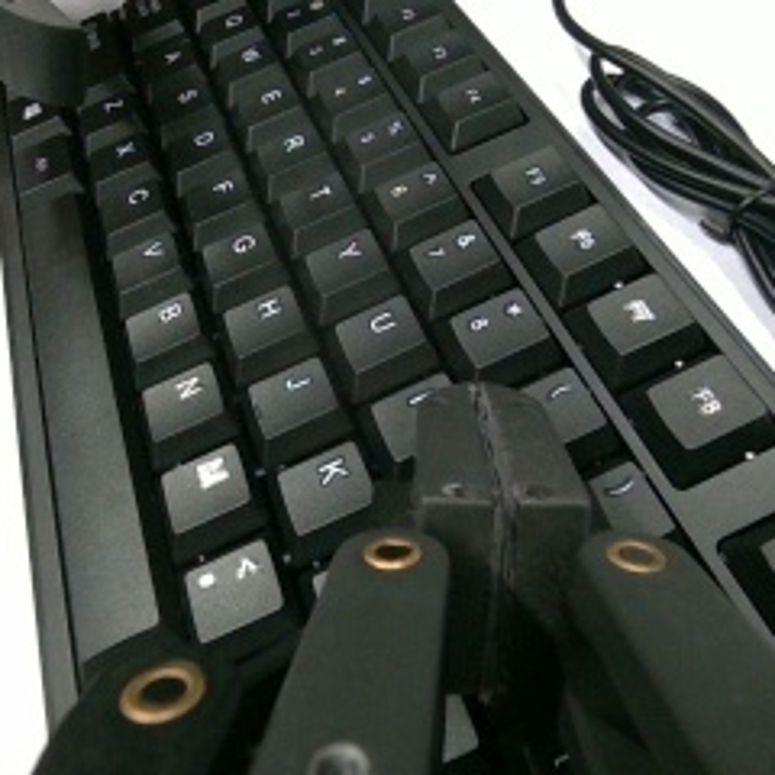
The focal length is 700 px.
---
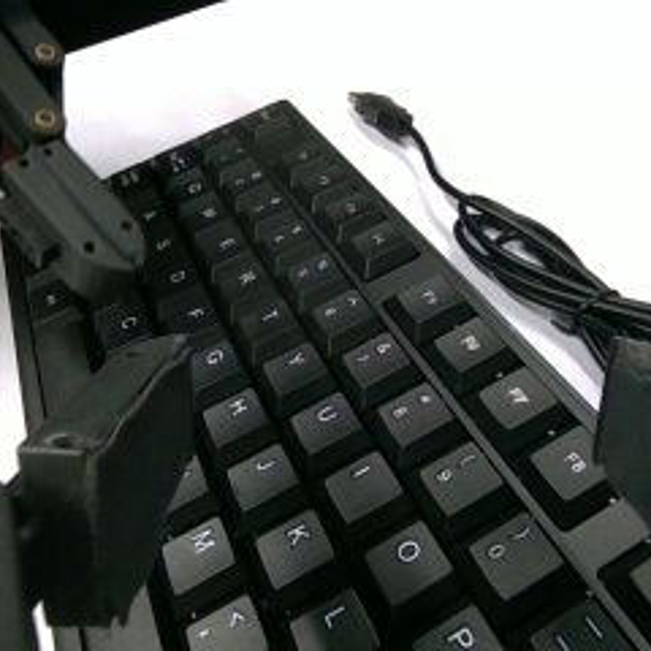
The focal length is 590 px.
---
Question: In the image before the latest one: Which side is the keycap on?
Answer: right

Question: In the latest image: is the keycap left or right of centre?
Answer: left

